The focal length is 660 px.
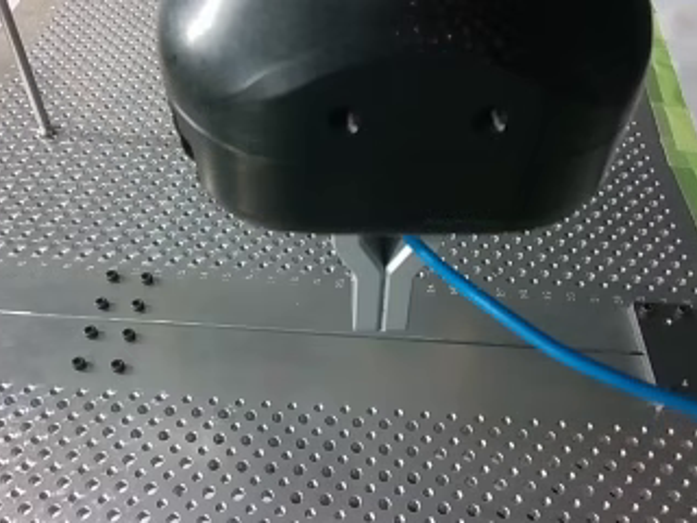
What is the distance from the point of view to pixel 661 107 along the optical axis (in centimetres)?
76.8

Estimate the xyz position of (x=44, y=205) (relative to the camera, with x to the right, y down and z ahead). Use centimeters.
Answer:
(-28.9, -5.3, 62.8)

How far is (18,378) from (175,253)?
0.165m

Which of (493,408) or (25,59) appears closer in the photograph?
(493,408)

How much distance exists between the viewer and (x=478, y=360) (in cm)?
52.9

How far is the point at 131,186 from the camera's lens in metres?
0.651

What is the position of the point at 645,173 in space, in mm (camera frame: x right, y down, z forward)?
(304, -90, 690)

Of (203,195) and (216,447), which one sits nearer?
(216,447)

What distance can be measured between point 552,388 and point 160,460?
29.9cm

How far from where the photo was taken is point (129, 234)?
60.7 centimetres

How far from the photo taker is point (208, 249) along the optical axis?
59.8cm

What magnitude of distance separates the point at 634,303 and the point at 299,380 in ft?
0.959

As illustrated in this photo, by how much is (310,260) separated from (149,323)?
0.492ft

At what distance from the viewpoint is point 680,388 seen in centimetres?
51.5

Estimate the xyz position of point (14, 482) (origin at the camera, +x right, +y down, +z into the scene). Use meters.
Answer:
(-0.229, 0.152, 0.446)

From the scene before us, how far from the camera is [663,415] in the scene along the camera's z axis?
1.646ft

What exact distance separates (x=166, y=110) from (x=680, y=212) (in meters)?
0.542

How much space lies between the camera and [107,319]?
0.540 metres

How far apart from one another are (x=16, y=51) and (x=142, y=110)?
0.141 meters

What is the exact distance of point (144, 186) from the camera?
652 millimetres

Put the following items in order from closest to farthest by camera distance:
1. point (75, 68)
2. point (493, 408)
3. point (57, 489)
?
point (57, 489) → point (493, 408) → point (75, 68)

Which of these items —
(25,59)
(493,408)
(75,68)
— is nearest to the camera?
(493,408)
